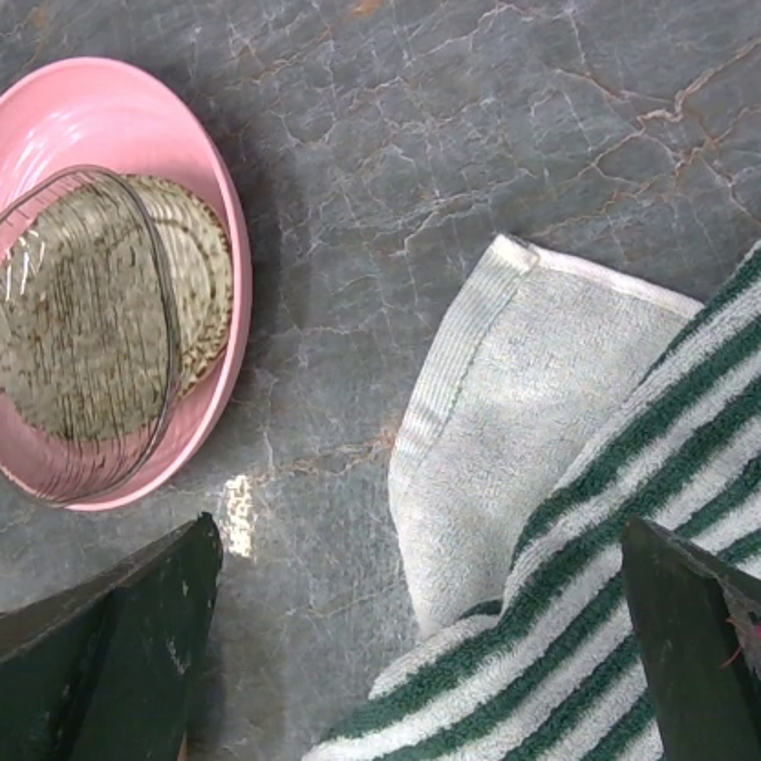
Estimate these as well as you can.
Operator: How should the gripper move laterally to back off from the pink shallow dish located at (85, 110): to the right or to the left?
Robot: right
Operator: Suppose the gripper extends 20 inches forward. Do the fingertips end up beyond the point level with the pink shallow dish located at (85, 110)? Reply YES or NO.
Robot: YES
